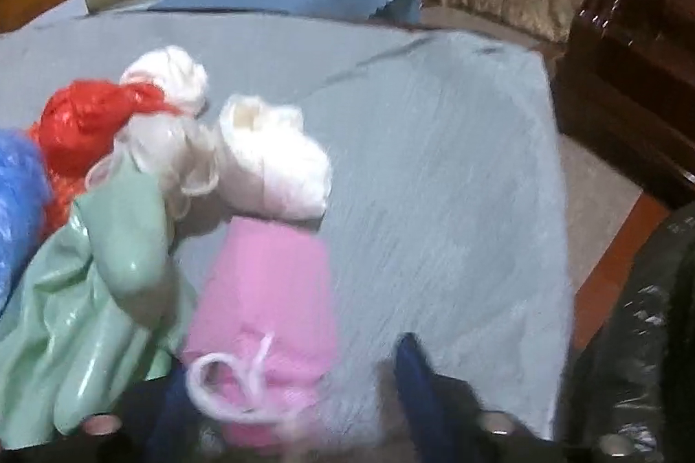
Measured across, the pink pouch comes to 4.2 centimeters.
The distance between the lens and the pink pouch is 12.2 centimeters.
